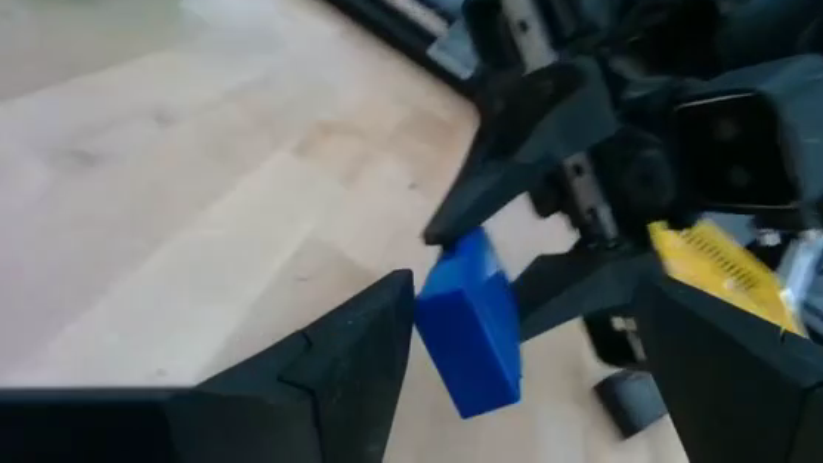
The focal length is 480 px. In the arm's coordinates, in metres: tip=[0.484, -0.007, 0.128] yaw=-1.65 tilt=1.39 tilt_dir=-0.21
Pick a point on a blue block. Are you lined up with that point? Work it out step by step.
Blue block: at (464, 309)
Going straight down, the gripper lands at: (495, 311)
Error right in the image ≈ -0.010 m
Error up in the image ≈ -0.008 m
Image right, in the arm's axes = (cos(yaw), sin(yaw)) = (cos(-1.65), sin(-1.65)) = (-0.079, -0.997)
Image up, in the arm's axes = (-sin(yaw), cos(yaw)) = (0.997, -0.079)
Move = error right × image right + error up × image up = -0.010 × (-0.079, -0.997) + (-0.008) × (0.997, -0.079) = (-0.007, 0.011) m
Goal = tip + move = (0.484, -0.007) + (-0.007, 0.011) = (0.477, 0.004) m
Length of the move = √((-0.007)² + 0.011²) = 0.013 m
Lined up (within 0.02 m)? 0.013 < 0.02, so yes
